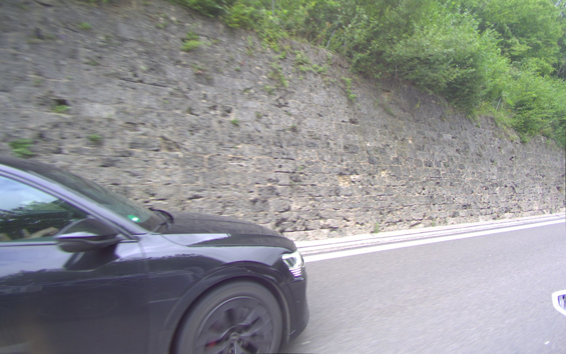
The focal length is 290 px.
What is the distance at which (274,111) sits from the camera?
6930mm

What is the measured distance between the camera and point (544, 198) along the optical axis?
1417 centimetres

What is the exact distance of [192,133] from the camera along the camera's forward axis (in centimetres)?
579

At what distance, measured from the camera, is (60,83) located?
16.0 ft

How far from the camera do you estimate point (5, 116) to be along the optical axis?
4.38 m

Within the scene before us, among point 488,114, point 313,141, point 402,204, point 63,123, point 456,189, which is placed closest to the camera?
point 63,123

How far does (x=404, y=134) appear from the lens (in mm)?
9436

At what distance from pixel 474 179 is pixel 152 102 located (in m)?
11.4

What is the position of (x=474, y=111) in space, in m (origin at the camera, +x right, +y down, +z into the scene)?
(7.93, -2.73, 12.15)

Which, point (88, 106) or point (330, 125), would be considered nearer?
point (88, 106)

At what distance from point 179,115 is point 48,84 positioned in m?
2.08

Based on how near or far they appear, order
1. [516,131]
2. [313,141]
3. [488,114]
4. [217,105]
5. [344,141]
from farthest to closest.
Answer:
[516,131], [488,114], [344,141], [313,141], [217,105]

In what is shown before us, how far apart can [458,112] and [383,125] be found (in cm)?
464

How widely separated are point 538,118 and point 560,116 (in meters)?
2.77

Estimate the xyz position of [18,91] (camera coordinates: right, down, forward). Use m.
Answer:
(-4.21, -1.33, 4.57)

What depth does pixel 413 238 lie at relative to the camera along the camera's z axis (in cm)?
724

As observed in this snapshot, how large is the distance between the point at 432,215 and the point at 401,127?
2847 mm

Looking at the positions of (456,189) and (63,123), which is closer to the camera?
(63,123)

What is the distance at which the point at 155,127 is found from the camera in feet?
17.9

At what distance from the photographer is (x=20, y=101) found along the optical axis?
456 centimetres

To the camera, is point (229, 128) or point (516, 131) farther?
point (516, 131)

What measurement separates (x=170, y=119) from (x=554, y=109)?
21962mm

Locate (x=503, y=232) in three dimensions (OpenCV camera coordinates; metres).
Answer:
(6.32, 1.47, 8.40)
